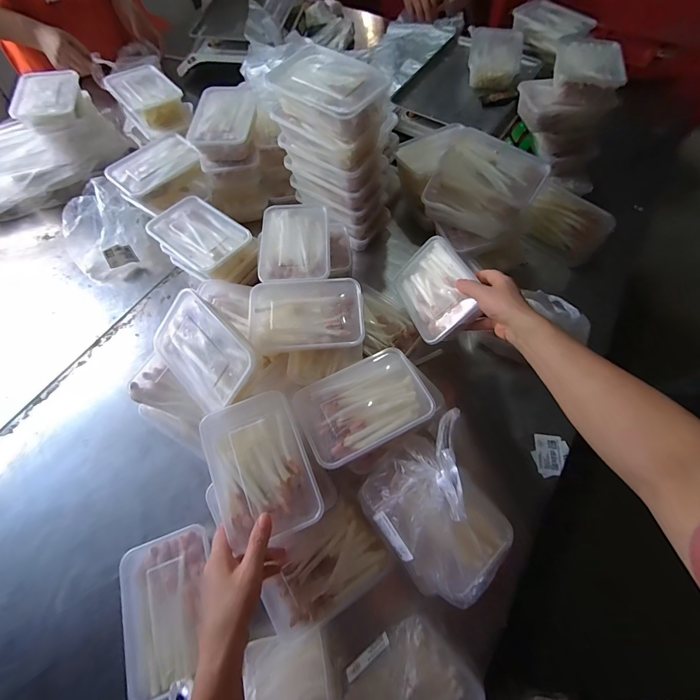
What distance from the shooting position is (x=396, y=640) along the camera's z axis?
0.384 meters

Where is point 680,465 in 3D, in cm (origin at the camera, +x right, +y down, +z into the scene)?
(26.6, 9.3, 27.5)

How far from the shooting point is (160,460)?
535mm

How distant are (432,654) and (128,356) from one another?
63.8cm

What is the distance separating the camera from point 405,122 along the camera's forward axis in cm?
75.6

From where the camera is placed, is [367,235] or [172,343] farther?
[367,235]

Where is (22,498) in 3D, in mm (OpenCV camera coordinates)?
(-490, 222, 510)

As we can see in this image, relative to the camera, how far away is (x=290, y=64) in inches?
19.66

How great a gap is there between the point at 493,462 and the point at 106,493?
60.9cm

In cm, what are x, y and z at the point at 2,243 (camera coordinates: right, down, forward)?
(-73.5, -22.4, 72.1)

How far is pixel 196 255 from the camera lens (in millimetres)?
560

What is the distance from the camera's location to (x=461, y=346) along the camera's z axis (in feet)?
2.001

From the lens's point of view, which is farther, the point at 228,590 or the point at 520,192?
the point at 520,192

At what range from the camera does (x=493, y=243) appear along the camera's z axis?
621 mm

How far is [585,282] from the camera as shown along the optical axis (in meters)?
0.655

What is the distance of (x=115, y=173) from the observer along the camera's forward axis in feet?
2.046

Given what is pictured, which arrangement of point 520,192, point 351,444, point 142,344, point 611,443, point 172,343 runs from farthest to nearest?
1. point 142,344
2. point 520,192
3. point 172,343
4. point 351,444
5. point 611,443

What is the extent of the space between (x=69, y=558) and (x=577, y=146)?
1133 mm

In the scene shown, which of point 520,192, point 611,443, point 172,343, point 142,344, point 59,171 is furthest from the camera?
point 59,171

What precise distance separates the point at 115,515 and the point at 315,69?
71.2 cm

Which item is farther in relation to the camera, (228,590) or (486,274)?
(486,274)

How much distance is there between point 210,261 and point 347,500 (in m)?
0.424

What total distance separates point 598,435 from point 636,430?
3.3cm
